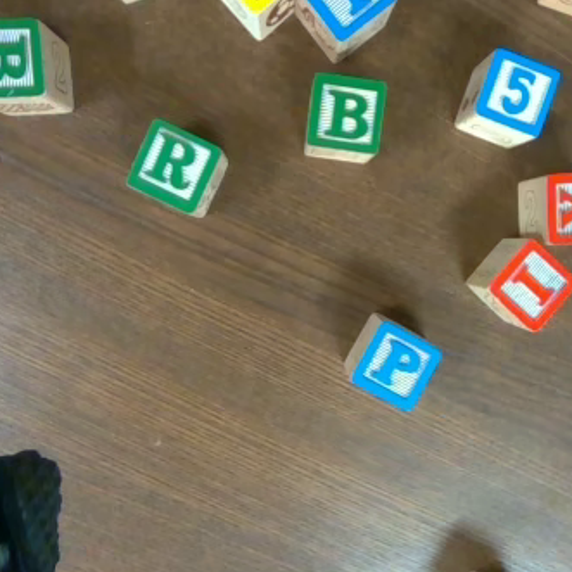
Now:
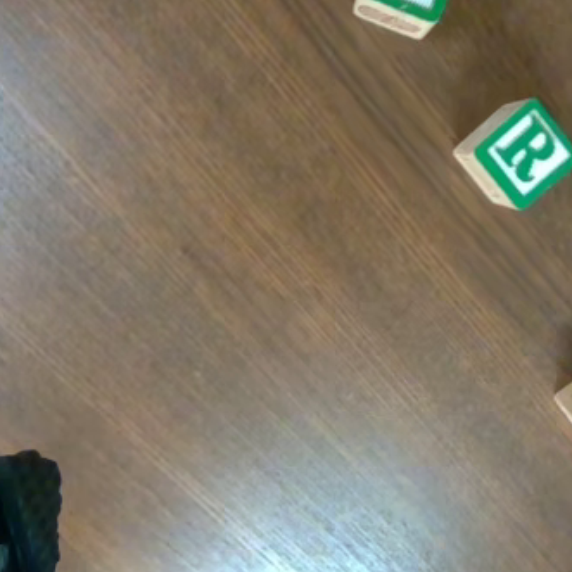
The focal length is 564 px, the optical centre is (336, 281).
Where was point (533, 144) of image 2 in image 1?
[174, 155]
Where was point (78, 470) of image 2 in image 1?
out of view
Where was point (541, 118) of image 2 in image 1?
[170, 131]
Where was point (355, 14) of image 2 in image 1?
[6, 115]
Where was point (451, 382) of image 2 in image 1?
[244, 390]
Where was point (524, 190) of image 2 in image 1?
[187, 196]
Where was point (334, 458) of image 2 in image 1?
[172, 507]
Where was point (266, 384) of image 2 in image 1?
[78, 462]
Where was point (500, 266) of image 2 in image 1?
[234, 269]
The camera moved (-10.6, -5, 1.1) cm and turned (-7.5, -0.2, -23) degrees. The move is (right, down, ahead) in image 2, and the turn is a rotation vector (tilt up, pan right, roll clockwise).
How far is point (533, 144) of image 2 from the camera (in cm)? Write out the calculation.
In image 1: (174, 155)
Lens distortion: small
Without the rotation = (174, 155) rotated by (7.5, 0.2, 23) degrees = (249, 20)
Shift in x = 249 − 533 = -284 px
Pixels from centre = 249 − 336 = -87 px
Depth = (focal length × move right − pixels from centre × move ahead) / shift = (564 × (-10.6) − (-87) × 1.1) / (-284) = (-5978.4 − (-95.7)) / (-284) = -5882.7 / (-284) = 20.7 cm
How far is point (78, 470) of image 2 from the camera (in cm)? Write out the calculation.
In image 1: out of view, so can't triangulate
Depth by eye ≈ 26.8 cm
